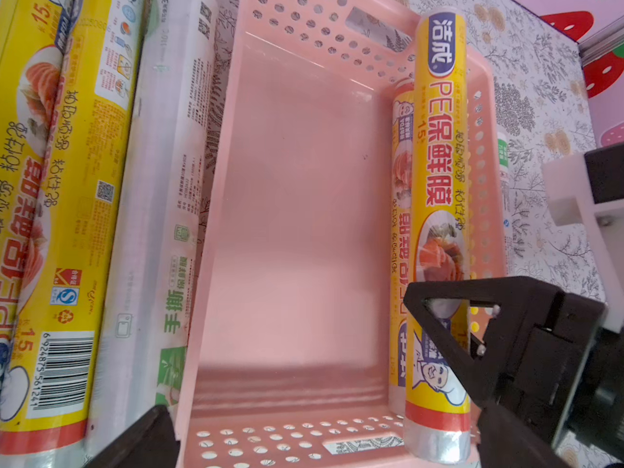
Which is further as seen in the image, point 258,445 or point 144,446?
point 258,445

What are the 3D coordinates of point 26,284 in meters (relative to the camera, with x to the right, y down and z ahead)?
(-0.153, 0.026, 0.184)

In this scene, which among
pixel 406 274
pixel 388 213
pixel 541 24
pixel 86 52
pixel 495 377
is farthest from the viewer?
pixel 541 24

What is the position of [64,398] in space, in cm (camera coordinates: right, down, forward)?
(-13.0, 8.1, 17.8)

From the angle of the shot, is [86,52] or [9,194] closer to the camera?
[9,194]

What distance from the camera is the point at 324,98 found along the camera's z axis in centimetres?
32.1

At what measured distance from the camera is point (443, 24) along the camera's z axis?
0.247m

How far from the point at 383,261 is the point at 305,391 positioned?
0.430ft

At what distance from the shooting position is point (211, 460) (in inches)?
7.07

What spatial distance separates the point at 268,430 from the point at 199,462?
5.7cm

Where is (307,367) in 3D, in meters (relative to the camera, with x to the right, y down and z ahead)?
(-0.003, 0.103, 0.266)

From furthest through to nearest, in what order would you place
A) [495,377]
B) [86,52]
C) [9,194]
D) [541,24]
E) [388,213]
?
[541,24], [388,213], [86,52], [9,194], [495,377]

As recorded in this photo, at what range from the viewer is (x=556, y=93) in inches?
20.75

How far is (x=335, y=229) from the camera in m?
0.299

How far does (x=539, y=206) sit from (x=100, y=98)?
515mm

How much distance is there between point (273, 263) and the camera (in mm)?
270

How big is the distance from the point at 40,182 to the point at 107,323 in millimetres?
88

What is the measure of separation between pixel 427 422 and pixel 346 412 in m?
0.082

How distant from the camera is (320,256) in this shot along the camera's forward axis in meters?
0.288

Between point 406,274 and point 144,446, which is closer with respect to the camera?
point 144,446

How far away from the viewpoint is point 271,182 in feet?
0.925

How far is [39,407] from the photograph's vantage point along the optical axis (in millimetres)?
172

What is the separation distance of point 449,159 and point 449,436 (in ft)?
0.565
